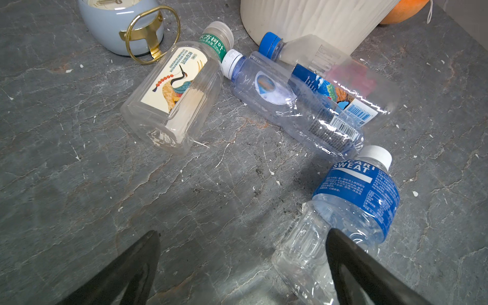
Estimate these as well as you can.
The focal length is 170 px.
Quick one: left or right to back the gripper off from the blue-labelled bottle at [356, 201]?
left
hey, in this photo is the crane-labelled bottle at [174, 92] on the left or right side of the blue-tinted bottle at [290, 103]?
left
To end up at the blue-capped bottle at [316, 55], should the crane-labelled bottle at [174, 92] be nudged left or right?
right
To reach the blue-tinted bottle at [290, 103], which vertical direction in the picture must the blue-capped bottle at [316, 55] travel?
down
